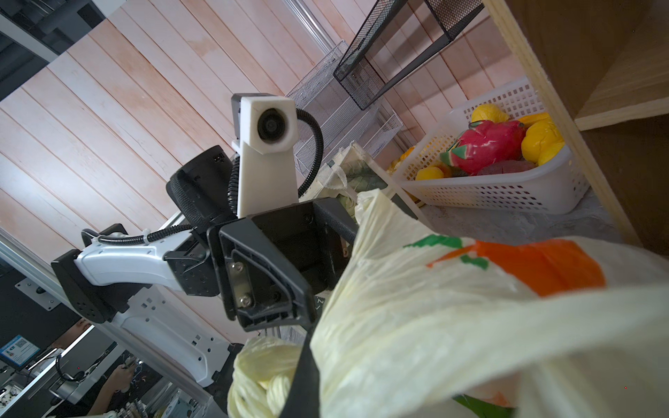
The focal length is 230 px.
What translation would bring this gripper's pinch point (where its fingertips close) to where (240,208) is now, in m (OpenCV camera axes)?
(-0.056, -0.048, 0.078)

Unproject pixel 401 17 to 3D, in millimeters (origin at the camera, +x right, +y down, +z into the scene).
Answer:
(204, -428, 570)

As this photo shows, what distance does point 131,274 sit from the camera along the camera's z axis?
305 millimetres

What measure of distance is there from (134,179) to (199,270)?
0.622 metres

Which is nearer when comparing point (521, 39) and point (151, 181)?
point (521, 39)

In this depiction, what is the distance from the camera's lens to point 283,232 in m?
0.171

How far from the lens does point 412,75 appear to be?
2.166 ft

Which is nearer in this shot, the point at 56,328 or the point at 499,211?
the point at 499,211

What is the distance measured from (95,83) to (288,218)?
0.838m

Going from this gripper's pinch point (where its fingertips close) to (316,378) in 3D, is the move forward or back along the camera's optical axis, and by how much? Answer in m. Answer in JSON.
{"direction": "back", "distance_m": 0.029}

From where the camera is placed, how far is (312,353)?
0.074 meters

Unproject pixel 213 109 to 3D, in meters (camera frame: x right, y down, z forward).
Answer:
(-0.325, -0.278, 0.729)

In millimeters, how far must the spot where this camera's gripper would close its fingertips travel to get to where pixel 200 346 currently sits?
418

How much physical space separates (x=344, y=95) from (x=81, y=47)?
2.421ft

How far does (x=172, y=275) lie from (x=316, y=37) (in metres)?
0.793

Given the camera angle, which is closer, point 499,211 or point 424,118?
point 499,211

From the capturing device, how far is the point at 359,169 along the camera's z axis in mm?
387

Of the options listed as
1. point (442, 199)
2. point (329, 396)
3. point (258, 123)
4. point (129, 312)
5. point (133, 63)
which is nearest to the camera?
point (329, 396)

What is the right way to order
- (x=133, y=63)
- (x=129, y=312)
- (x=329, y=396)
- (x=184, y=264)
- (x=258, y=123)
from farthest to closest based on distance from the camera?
(x=133, y=63) > (x=129, y=312) > (x=184, y=264) > (x=258, y=123) > (x=329, y=396)

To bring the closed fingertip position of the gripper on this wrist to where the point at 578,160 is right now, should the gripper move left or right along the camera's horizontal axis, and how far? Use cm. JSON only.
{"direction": "right", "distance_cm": 22.2}

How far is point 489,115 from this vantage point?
47.5cm

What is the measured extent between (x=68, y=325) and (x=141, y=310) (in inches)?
23.74

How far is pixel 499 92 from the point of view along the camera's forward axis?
478mm

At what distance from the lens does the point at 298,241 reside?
17.9 cm

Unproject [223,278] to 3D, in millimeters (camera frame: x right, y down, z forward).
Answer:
(-64, 46, 157)

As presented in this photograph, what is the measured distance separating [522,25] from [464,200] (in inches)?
12.25

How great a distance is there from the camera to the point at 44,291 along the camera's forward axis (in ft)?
2.307
